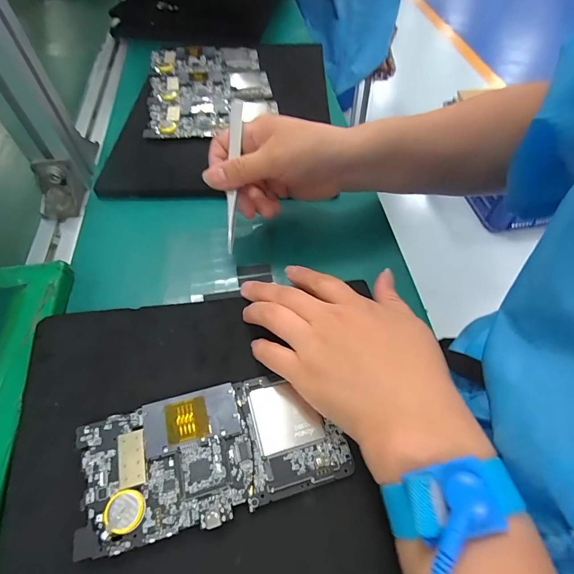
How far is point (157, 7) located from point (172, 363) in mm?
571

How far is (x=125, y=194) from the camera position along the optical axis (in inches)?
14.14

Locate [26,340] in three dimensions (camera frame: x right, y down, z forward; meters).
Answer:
(-0.181, 0.037, 0.246)

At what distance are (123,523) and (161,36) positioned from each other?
25.96 inches

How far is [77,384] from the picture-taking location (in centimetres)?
23.2

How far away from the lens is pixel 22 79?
29.1 centimetres

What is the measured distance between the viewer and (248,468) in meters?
0.211

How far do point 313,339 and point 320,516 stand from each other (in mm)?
101

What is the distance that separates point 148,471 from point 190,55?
530mm

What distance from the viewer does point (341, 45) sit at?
937 millimetres

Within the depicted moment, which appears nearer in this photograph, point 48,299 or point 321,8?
point 48,299

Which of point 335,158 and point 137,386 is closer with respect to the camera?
point 137,386

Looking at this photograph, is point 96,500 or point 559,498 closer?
point 559,498

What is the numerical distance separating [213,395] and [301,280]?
10.6 cm

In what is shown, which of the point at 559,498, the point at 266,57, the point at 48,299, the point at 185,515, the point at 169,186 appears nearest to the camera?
the point at 559,498

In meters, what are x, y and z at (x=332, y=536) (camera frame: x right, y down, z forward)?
(0.026, 0.141, 0.200)

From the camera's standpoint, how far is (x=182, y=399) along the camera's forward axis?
8.98 inches

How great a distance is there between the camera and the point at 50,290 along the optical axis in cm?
27.8

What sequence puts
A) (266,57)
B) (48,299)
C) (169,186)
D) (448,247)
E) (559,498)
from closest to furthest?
(559,498), (48,299), (169,186), (266,57), (448,247)

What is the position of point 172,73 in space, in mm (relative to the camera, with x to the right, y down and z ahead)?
(-152, -285, 472)

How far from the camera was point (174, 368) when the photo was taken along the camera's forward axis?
9.67 inches

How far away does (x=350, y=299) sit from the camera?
0.238 metres

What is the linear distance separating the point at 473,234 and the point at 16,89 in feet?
3.791
